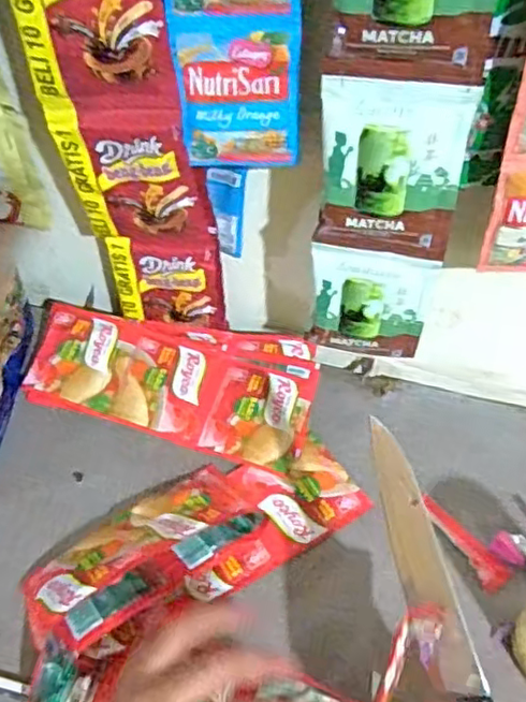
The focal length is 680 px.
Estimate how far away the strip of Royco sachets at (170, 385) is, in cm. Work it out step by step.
Edges: (37, 342), (309, 421)
Actual size ≈ 22.9 cm
Size in pixels = √((309 − 37)² + (421 − 342)²) = 283 px
Depth = focal length × actual size ÷ size in pixels = 680 × 22.9 ÷ 283 = 55.0 cm
